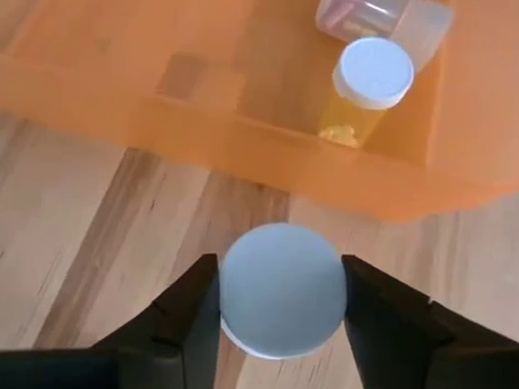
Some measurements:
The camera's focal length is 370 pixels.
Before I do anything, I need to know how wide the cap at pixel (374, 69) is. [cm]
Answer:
2.6 centimetres
